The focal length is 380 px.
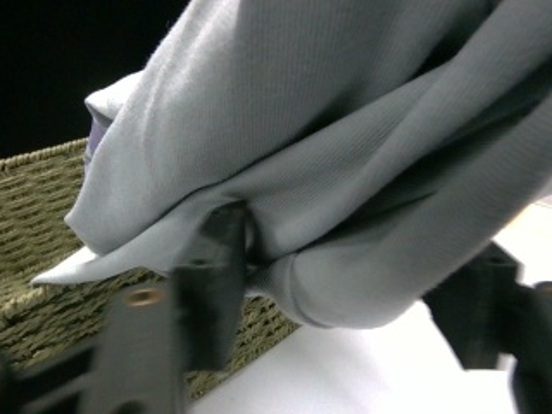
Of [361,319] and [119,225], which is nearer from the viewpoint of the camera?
[361,319]

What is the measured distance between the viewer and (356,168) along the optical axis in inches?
3.09

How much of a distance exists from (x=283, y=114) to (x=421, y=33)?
0.036 meters

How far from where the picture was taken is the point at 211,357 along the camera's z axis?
0.081m

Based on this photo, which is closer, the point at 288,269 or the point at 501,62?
the point at 501,62

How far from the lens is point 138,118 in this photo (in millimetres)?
95

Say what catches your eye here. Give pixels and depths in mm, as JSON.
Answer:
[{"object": "garment", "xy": [349, 130], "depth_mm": 88}, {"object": "cloth", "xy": [152, 180], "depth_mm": 96}]

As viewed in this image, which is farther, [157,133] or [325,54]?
[157,133]

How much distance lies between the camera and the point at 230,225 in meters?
0.088

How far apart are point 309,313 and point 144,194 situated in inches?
2.25

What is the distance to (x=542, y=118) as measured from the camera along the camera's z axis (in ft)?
0.214

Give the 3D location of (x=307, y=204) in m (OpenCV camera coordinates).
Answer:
(0.007, -0.001, 0.084)

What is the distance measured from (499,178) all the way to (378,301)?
3.5 centimetres

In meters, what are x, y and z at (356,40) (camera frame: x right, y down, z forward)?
(0.017, -0.036, 0.079)

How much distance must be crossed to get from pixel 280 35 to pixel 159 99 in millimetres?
31

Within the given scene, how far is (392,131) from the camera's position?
3.13 inches

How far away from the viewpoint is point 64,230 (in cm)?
40.4

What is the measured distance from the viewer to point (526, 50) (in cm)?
6.3
